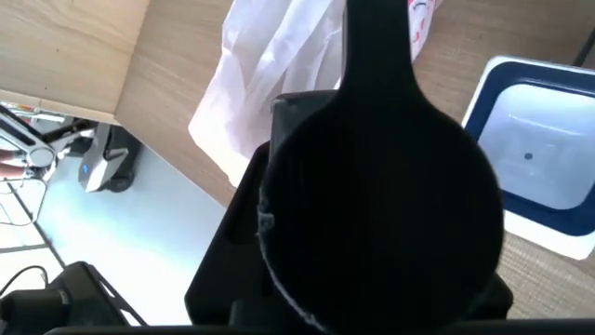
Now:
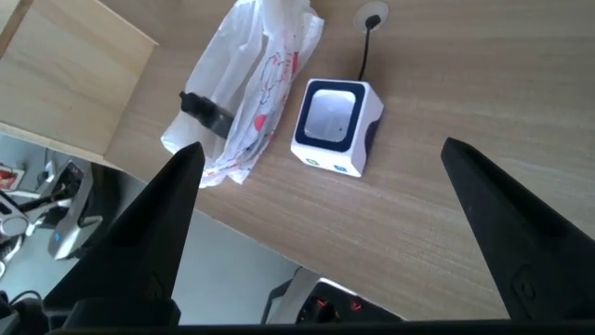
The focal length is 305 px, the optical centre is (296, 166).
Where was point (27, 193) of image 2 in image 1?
[50, 116]
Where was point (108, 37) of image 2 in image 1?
out of view
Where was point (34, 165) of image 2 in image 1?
hidden
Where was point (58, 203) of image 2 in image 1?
[81, 133]
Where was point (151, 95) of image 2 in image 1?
[167, 31]
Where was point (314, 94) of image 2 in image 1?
[507, 90]
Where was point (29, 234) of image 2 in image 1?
[60, 158]
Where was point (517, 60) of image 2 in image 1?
out of view
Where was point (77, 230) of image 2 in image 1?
[104, 163]
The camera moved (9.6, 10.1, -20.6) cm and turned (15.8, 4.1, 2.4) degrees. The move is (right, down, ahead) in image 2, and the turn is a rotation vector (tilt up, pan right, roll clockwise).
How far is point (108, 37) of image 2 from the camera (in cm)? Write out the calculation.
Same point in image 1: out of view, so can't triangulate
Depth ≈ 71.4 cm
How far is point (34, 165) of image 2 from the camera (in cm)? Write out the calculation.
Same point in image 1: hidden, so can't triangulate
Depth ≈ 253.8 cm
